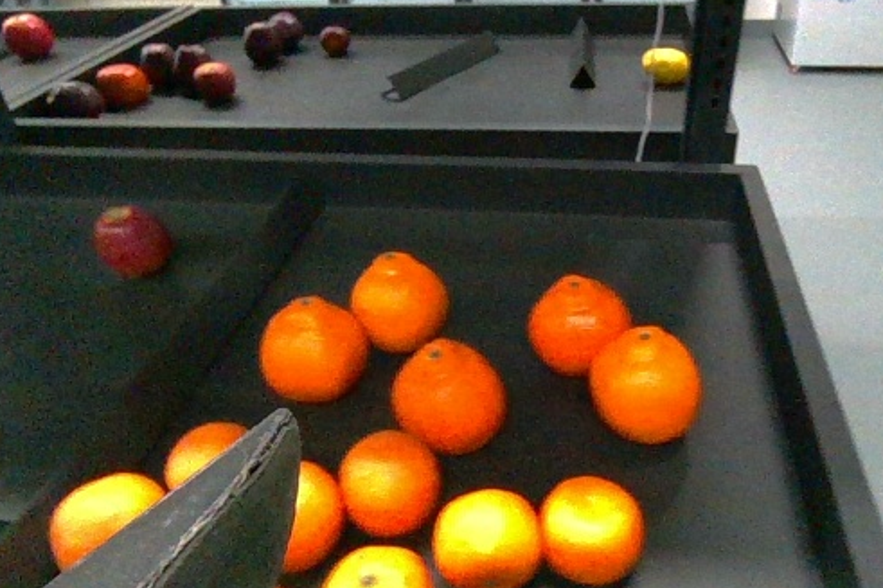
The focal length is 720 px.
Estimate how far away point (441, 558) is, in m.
0.481
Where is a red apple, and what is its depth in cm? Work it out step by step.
Pixel: (132, 240)
Opposite edges: (102, 213), (158, 269)
Size in the image = sqrt((158 - 102)**2 + (269 - 213)**2) = 79 px
Real size ~ 9.9 cm
Depth = focal length * real size / size in the image = 720 * 9.9 / 79 = 90.2 cm
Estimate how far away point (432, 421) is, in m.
0.570
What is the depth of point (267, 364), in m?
0.650
